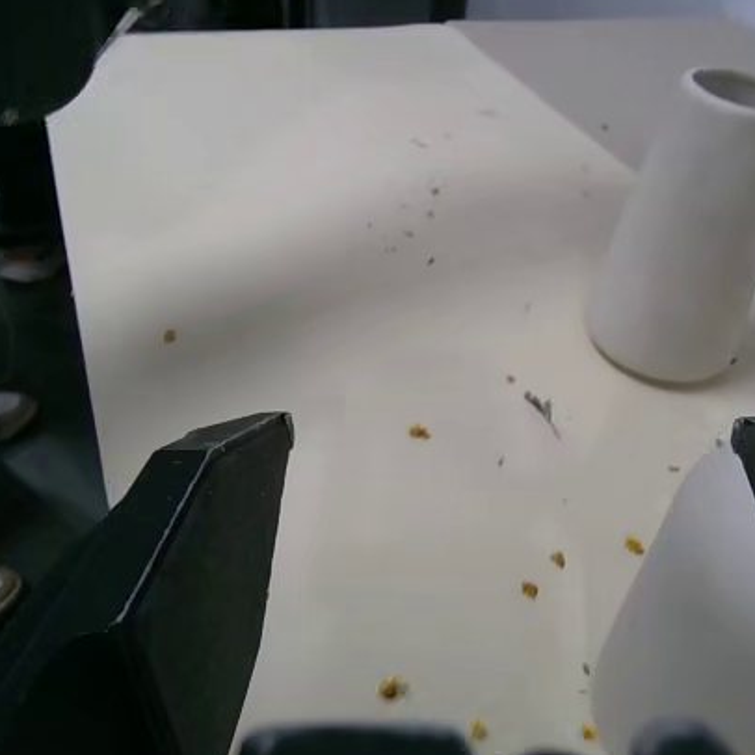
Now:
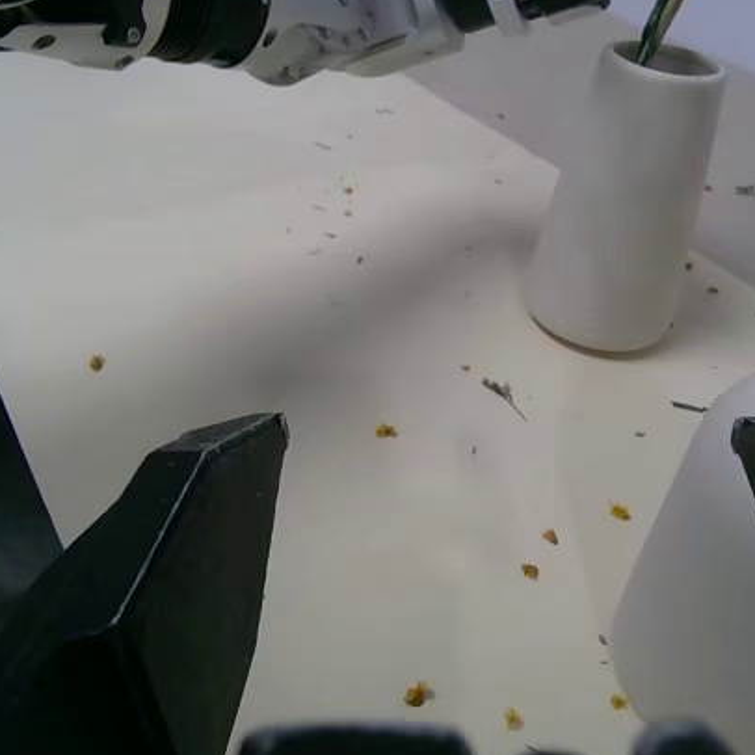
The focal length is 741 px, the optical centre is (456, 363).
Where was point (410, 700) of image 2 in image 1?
[383, 691]
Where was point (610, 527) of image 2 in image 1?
[620, 558]
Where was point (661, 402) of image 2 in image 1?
[706, 438]
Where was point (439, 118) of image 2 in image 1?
[541, 124]
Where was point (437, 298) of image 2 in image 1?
[499, 307]
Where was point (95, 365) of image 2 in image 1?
[168, 337]
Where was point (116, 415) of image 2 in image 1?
[176, 385]
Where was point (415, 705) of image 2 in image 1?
[391, 698]
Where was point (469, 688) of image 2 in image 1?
[444, 693]
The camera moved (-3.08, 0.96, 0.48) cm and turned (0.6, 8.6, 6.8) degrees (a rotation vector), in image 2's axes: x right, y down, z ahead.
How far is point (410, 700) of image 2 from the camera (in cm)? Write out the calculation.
Match in image 1: (383, 691)
Lens distortion: small
Corrected for the turn = (383, 691) rotated by (-0.6, -8.6, -6.8) degrees = (309, 721)
Disparity in x = 309 - 410 = -101 px
Pixels from centre = 309 - 456 = -147 px
Depth = (focal length · move right - pixels from centre · move ahead) / disparity = (741 · (-3.08) - (-147) · 0.48) / (-101) = (-2282.28 - (-70.56)) / (-101) = -2211.72 / (-101) = 21.9 cm
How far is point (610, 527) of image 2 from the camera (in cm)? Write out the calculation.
Match in image 1: (620, 558)
Lens distortion: small
Corrected for the turn = (620, 558) rotated by (-0.6, -8.6, -6.8) degrees = (529, 548)
Disparity in x = 529 - 610 = -81 px
Pixels from centre = 529 - 456 = 73 px
Depth = (focal length · move right - pixels from centre · move ahead) / disparity = (741 · (-3.08) - 73 · 0.48) / (-81) = (-2282.28 - 35.04) / (-81) = -2317.32 / (-81) = 28.6 cm
